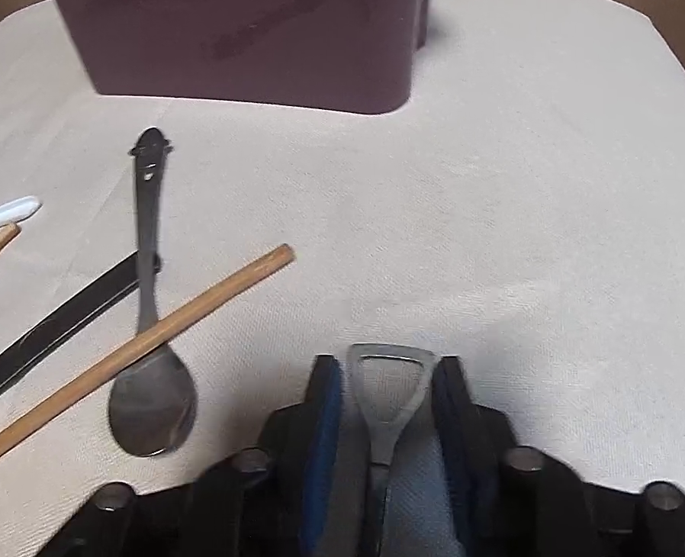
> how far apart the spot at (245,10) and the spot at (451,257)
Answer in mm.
approx 122 mm
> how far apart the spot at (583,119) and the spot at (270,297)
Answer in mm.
approx 157 mm
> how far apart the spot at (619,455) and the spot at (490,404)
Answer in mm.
approx 41 mm
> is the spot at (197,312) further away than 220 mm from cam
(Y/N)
N
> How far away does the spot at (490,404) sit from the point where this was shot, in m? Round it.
Looks like 0.12 m.
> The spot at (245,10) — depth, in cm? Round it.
Close to 16 cm.
